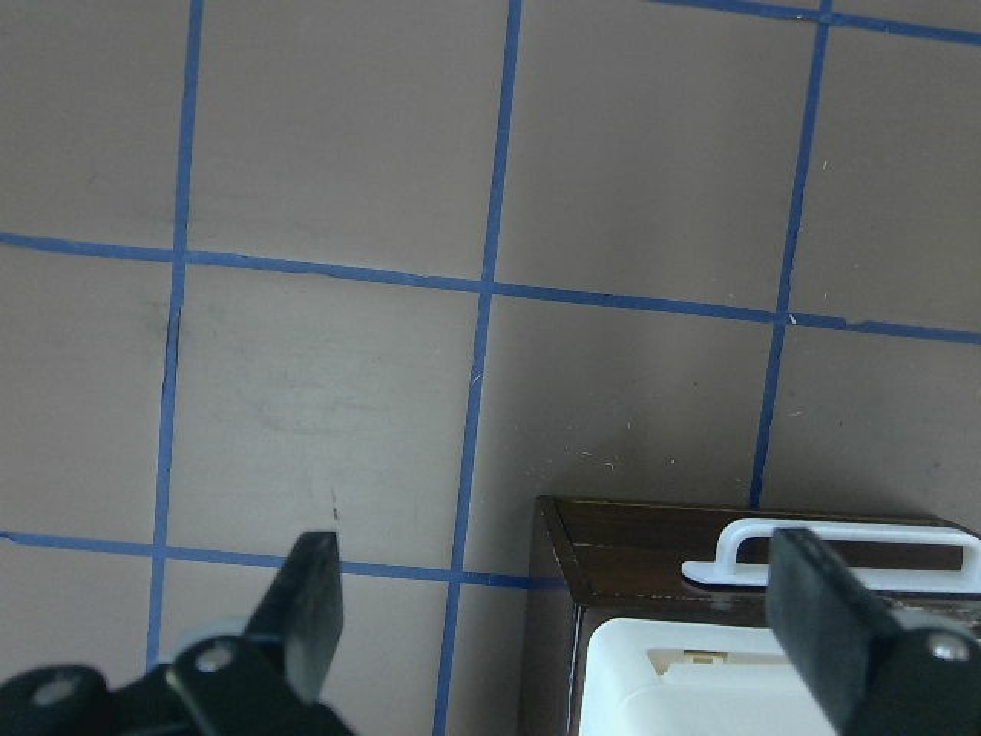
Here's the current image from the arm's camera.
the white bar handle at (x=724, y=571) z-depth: 42 cm
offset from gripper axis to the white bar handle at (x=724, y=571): right 11 cm and down 13 cm
